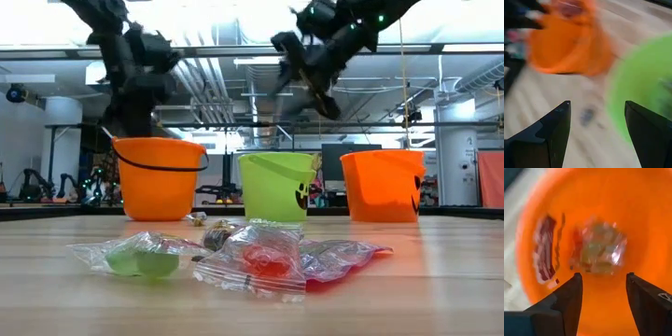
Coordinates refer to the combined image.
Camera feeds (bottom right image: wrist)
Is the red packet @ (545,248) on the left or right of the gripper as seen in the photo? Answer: Left
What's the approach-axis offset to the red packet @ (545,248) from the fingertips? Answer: 0.041 meters
